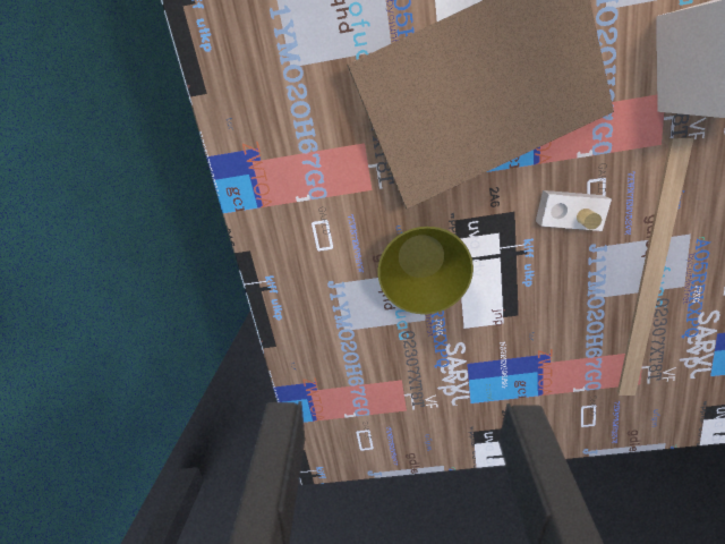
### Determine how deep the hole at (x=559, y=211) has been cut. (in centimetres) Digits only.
0.9

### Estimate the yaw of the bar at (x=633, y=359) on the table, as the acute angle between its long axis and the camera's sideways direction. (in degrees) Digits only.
87

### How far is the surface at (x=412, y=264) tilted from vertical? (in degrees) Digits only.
90

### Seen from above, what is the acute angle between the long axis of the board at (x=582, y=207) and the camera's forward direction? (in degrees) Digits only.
89

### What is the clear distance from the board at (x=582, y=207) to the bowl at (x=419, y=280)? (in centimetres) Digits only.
8.1

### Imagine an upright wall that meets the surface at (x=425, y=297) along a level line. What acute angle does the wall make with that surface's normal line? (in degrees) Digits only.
64

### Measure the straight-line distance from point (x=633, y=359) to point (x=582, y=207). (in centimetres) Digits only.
20.7

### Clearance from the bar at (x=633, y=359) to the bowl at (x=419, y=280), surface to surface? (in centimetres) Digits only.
19.5

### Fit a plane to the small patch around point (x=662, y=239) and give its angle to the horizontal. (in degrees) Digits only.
0

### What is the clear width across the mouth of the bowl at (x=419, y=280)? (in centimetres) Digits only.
8.8

